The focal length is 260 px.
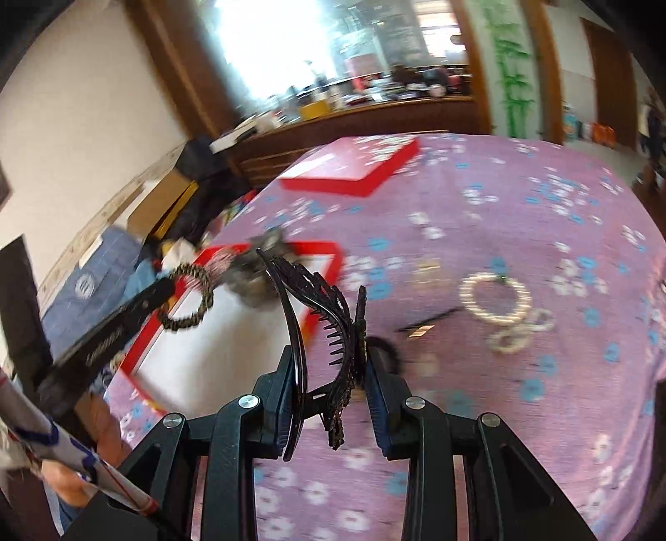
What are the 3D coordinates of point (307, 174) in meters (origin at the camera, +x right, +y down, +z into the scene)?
(-0.043, -0.232, 0.485)

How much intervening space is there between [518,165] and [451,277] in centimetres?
34.1

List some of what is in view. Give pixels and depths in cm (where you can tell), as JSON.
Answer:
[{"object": "pearl bracelet", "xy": [495, 300]}, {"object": "dark slim clip", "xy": [429, 323], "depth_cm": 22.4}, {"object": "purple flowered tabletop", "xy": [520, 208], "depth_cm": 27.8}]

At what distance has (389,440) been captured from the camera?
6.4 cm

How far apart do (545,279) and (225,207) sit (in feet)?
4.200

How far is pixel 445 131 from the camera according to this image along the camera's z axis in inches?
24.49

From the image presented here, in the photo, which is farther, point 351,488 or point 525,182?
point 525,182

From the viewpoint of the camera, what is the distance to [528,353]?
0.165 m

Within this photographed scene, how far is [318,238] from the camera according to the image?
372 millimetres

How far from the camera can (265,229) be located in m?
0.451

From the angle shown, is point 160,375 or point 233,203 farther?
point 233,203

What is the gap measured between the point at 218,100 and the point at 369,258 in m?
1.371

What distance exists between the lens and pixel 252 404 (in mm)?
72

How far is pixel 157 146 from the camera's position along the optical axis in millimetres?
1201

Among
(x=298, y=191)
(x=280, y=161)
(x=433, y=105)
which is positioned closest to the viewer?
(x=298, y=191)

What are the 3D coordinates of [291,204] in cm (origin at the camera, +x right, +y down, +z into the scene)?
(-7.3, -16.4, 48.4)

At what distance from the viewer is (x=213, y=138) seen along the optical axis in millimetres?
1107

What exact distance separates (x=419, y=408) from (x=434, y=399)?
0.128 m
